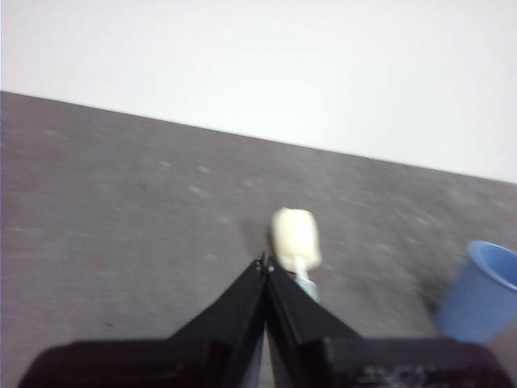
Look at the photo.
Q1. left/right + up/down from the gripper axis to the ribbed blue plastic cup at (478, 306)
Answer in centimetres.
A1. right: 23 centimetres; down: 18 centimetres

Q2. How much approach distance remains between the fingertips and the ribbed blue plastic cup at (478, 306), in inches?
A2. approximately 8 inches

